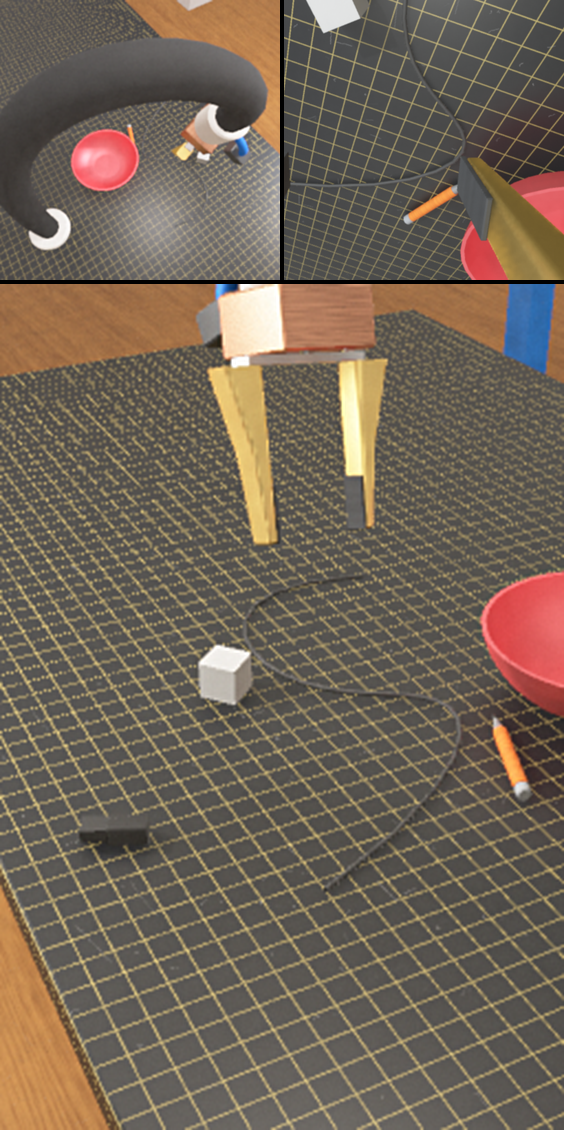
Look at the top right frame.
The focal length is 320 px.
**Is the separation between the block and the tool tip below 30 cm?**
Yes.

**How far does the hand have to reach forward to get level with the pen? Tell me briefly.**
14.4 cm along the approach axis.

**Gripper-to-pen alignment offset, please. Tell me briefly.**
Adjust 5.3 cm right and 10.4 cm down.

